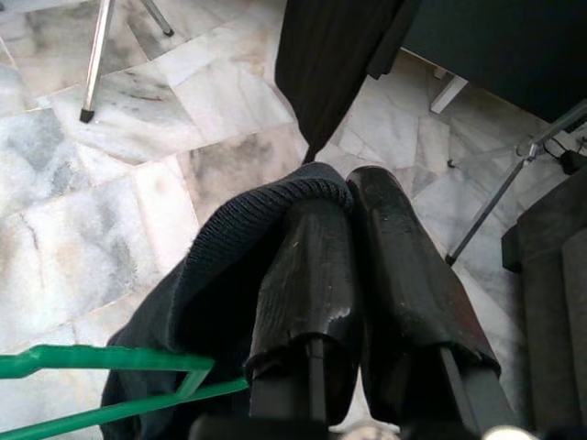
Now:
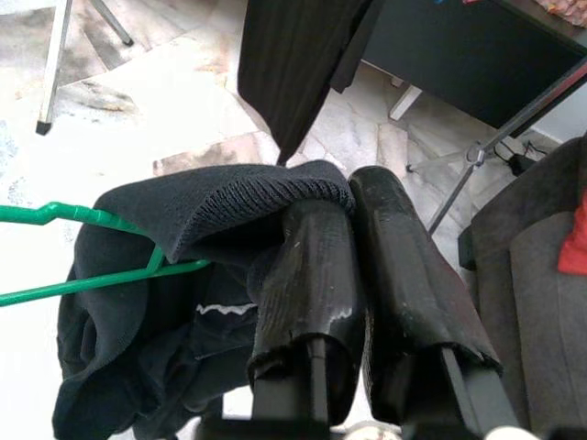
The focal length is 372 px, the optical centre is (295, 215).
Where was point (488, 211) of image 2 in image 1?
[536, 210]
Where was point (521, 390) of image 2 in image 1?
[573, 404]
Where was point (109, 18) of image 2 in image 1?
[151, 9]
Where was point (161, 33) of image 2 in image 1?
[201, 23]
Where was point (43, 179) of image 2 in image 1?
[85, 165]
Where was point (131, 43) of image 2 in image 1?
[171, 33]
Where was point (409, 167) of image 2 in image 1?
[450, 162]
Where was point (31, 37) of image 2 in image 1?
[78, 28]
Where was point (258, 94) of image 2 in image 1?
[296, 84]
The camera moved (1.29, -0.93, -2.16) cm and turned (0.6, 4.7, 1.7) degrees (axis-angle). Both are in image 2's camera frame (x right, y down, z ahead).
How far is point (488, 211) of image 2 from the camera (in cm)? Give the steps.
Match in image 1: (536, 210)
Lens distortion: small
With the camera's turn undone = (536, 210) rotated by (-0.6, -4.7, -1.7) degrees = (495, 208)
Parallax in x = 495 - 488 = 7 px, too small to triangulate
Estimated depth: about 118.2 cm
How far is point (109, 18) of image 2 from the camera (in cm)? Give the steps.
Match in image 1: (151, 9)
Lens distortion: small
With the camera's turn undone = (151, 9) rotated by (-0.6, -4.7, -1.7) degrees = (109, 12)
Parallax in y = 12 - 18 = -6 px, too small to triangulate
Estimated depth: about 106.6 cm
